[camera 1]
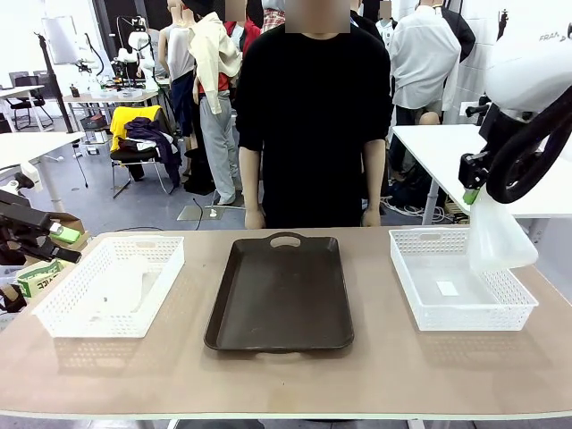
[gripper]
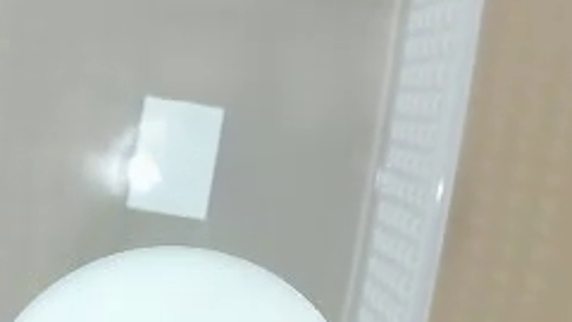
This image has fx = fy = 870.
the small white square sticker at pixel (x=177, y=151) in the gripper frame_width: 0.038 metres
